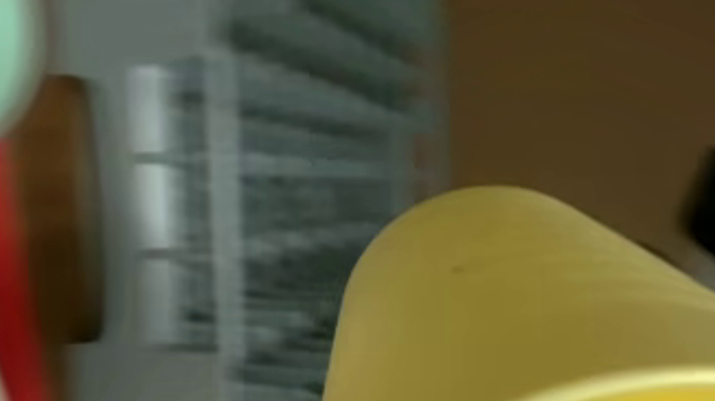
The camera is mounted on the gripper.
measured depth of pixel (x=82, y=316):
398 millimeters
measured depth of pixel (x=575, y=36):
822 millimeters
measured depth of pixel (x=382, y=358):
96 millimeters
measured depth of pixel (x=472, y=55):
846 millimeters
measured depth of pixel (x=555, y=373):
69 millimeters
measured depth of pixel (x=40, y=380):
346 millimeters
